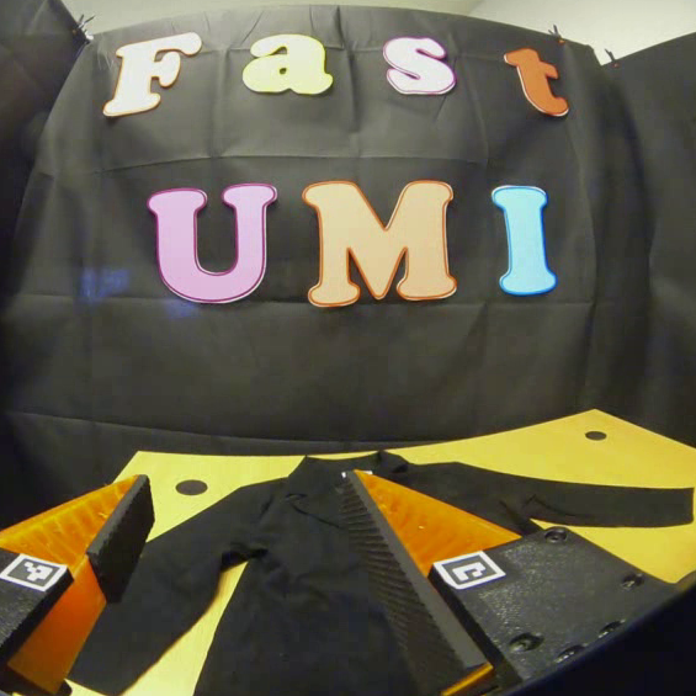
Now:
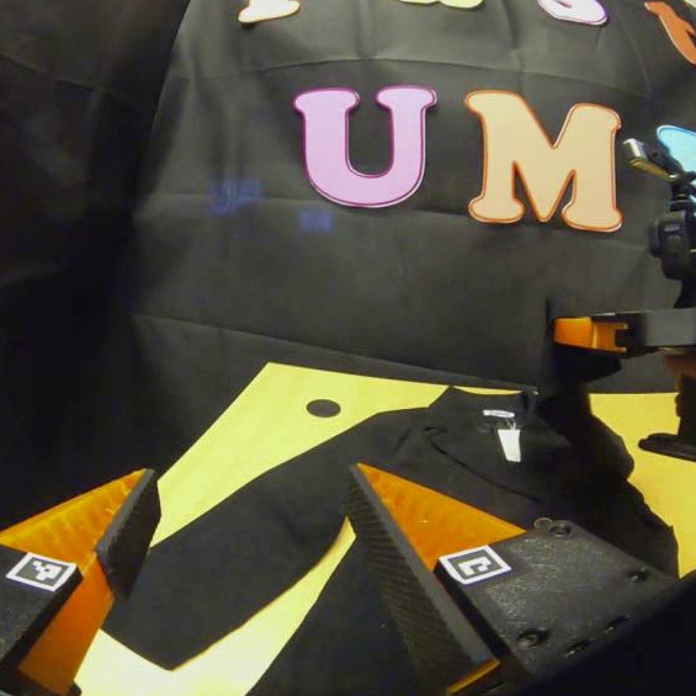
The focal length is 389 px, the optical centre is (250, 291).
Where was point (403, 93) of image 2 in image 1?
[246, 191]
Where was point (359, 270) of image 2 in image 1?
[211, 359]
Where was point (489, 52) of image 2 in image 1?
[331, 139]
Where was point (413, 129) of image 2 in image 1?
[255, 227]
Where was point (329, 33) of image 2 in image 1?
[183, 130]
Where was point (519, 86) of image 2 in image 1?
[355, 173]
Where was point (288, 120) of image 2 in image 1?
[143, 220]
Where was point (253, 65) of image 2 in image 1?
[112, 163]
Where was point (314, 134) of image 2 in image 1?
[166, 235]
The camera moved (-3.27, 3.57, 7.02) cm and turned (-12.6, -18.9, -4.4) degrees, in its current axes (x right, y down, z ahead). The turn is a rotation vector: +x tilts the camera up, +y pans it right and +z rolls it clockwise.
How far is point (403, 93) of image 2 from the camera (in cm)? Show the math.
In image 1: (246, 191)
Lens distortion: too large to triangulate
Depth ≈ 64.6 cm
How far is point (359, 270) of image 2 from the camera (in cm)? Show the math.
In image 1: (211, 359)
Lens distortion: too large to triangulate
Depth ≈ 76.6 cm
